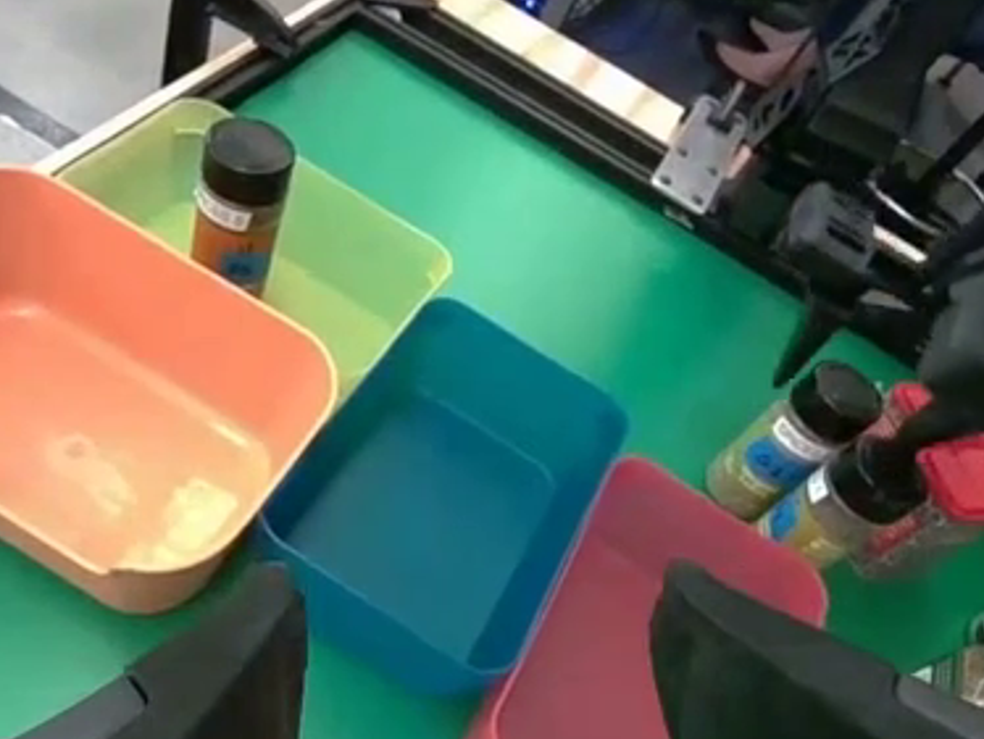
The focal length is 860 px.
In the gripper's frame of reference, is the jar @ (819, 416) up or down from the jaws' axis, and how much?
0.078 meters down
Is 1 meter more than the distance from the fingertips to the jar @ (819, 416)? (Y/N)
Y
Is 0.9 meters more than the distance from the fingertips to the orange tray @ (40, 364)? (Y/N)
Y
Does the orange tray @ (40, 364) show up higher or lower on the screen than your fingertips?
higher
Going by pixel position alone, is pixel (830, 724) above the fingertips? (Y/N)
N
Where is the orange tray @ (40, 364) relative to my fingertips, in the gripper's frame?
0.194 meters to the left, 0.046 meters down and 0.330 meters forward
